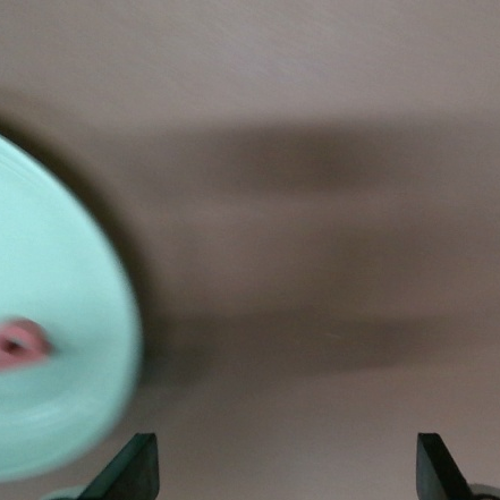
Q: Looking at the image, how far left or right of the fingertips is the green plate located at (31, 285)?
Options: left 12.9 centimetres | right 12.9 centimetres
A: left 12.9 centimetres
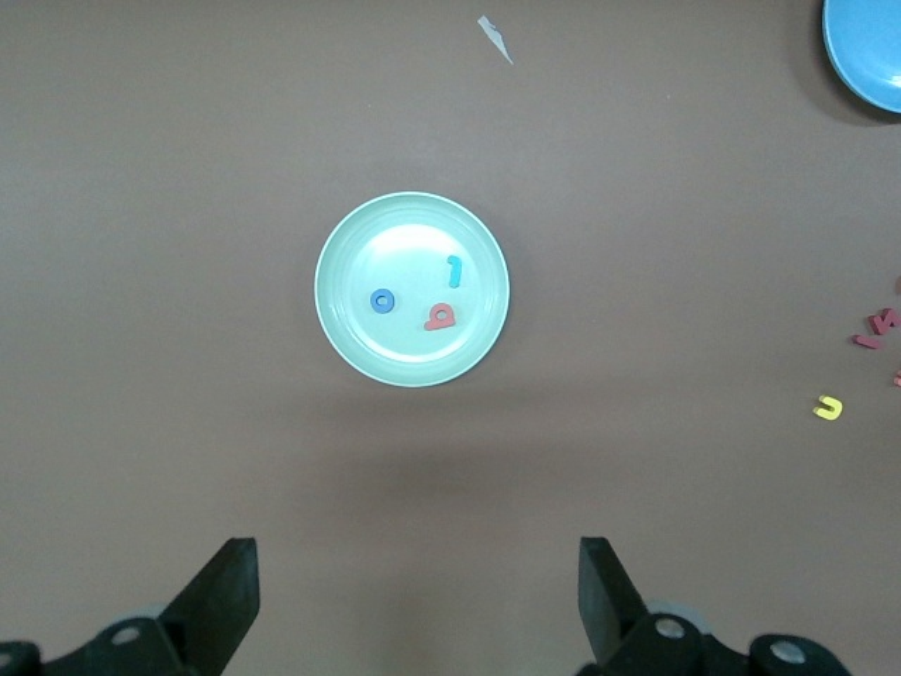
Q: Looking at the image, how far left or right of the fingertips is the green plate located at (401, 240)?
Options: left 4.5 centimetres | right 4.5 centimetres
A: left 4.5 centimetres
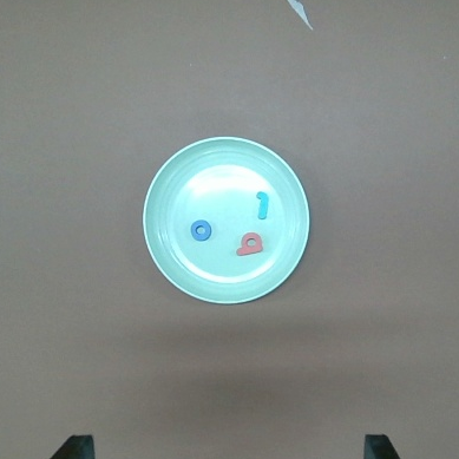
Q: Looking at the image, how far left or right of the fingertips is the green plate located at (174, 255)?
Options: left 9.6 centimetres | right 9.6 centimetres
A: left 9.6 centimetres
